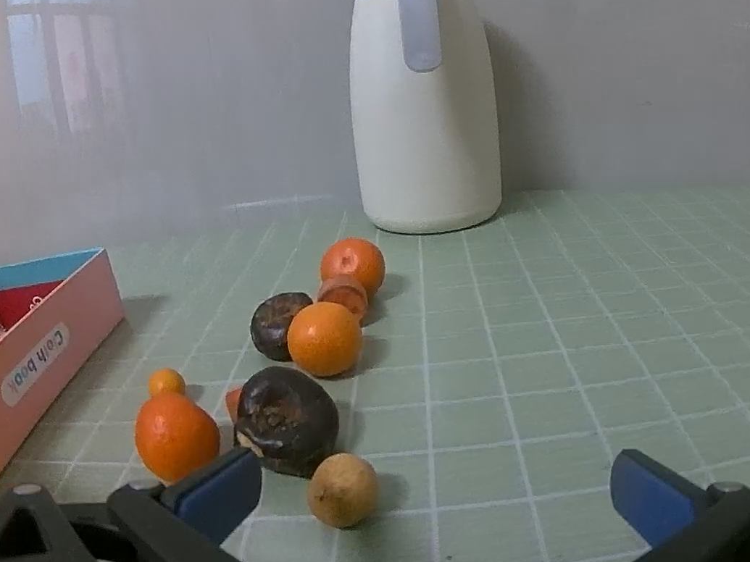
will need to grip the tan fruit, how wide is it
Answer in a sentence.
For the tan fruit, the width is 1.0 inches.

For the tan fruit and the tabletop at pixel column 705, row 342, which is farther from the camera? Answer in a sentence.
Between the tan fruit and the tabletop, the one lying at greater depth is the tabletop.

